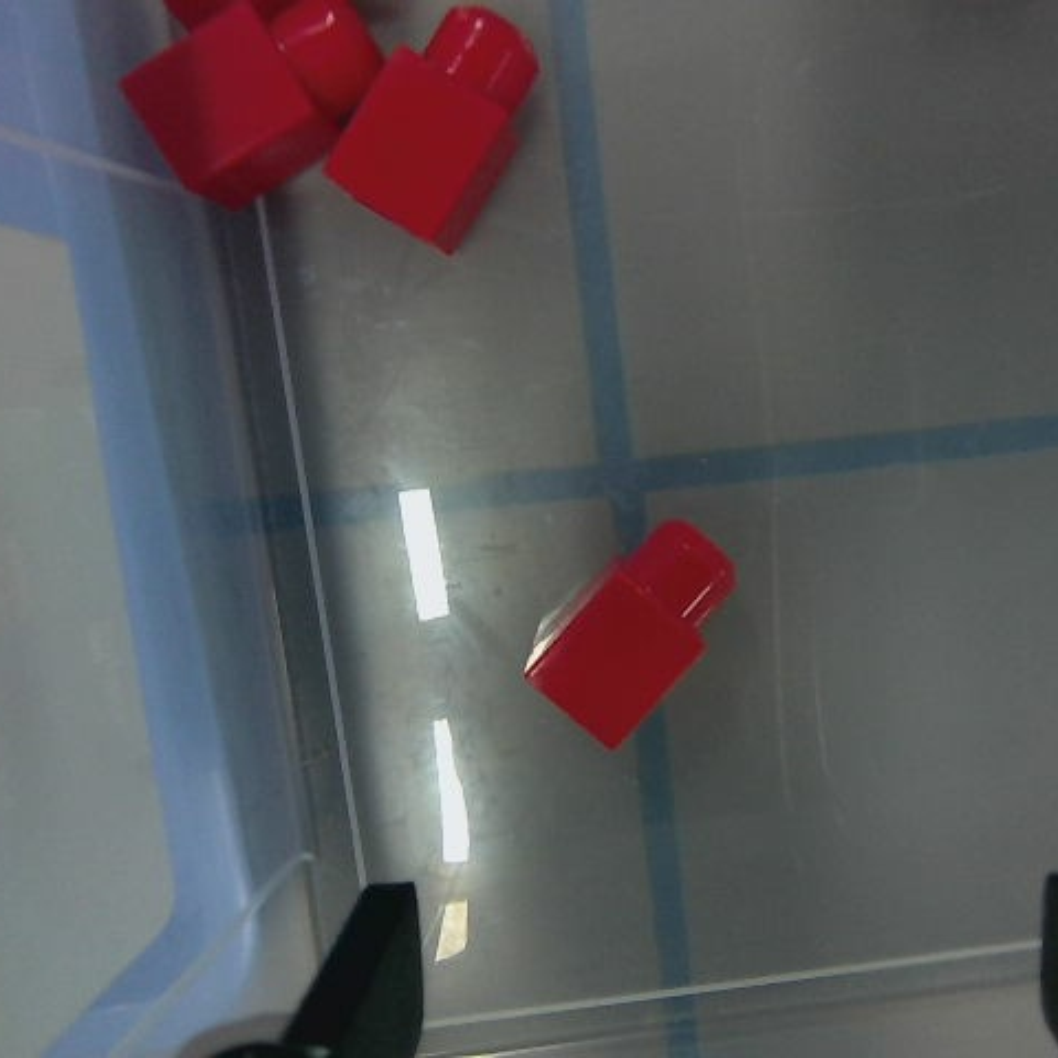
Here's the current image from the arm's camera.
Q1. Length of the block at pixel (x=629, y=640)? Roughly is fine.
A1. 6 centimetres

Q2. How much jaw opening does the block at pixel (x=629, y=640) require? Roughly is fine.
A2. 3 centimetres

